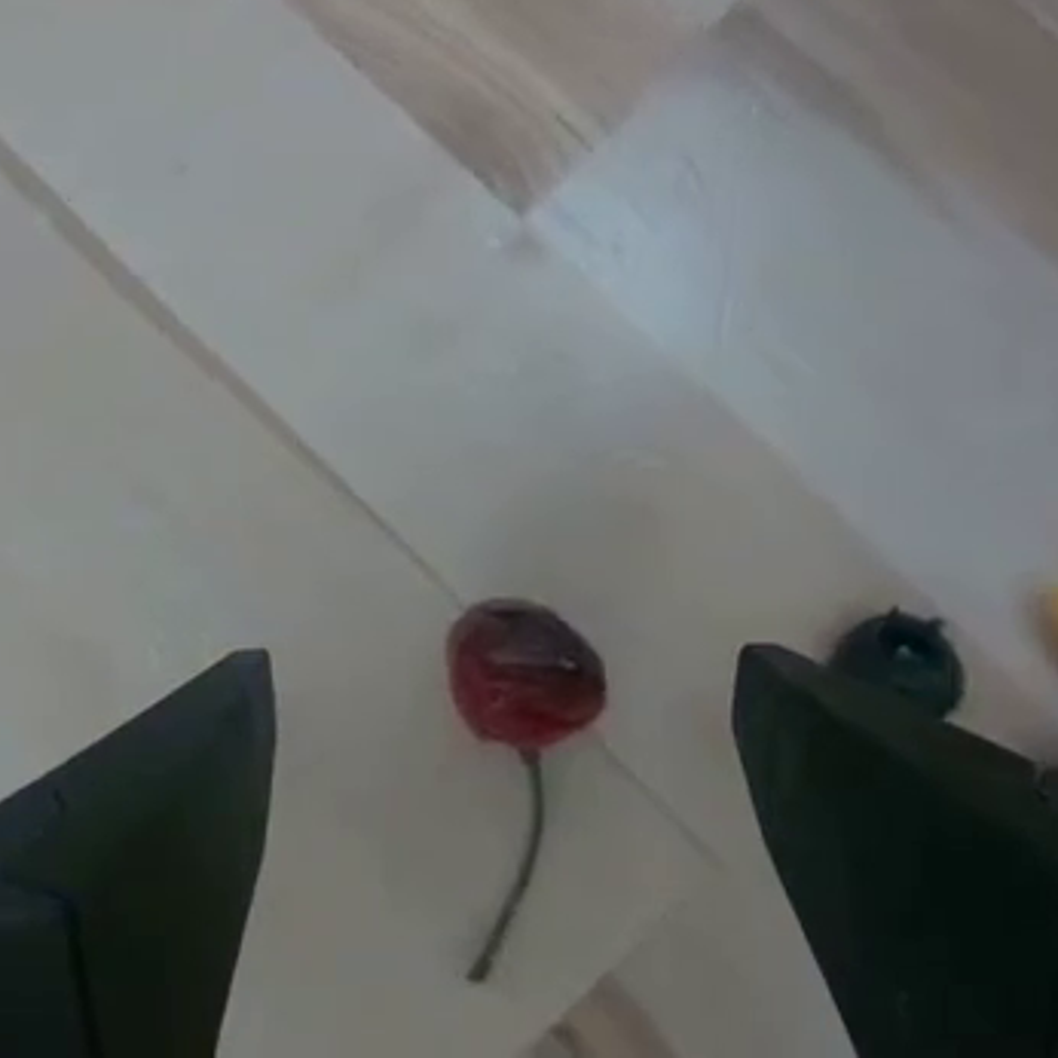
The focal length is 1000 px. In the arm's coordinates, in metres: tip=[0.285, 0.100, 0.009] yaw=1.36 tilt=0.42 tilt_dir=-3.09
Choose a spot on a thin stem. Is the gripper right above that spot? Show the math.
Thin stem: at (536, 772)
Going straight down, the gripper lands at: (510, 677)
Gap right in the image: about 0.003 m
Gap up in the image: about -0.015 m
Image right, in the arm's axes = (cos(yaw), sin(yaw)) = (cos(1.36), sin(1.36)) = (0.209, 0.978)
Image up, in the arm's axes = (-sin(yaw), cos(yaw)) = (-0.978, 0.209)
Move = gap right * image right + gap up * image up = 0.003 * (0.209, 0.978) + (-0.015) * (-0.978, 0.209) = (0.015, 0.000) m
Target = tip + move = (0.285, 0.100) + (0.015, 0.000) = (0.300, 0.100) m
Length of the move = sqrt(0.015^2 + 0.000^2) = 0.015 m
Lined up (within 0.02 m)? 0.015 < 0.02, so yes
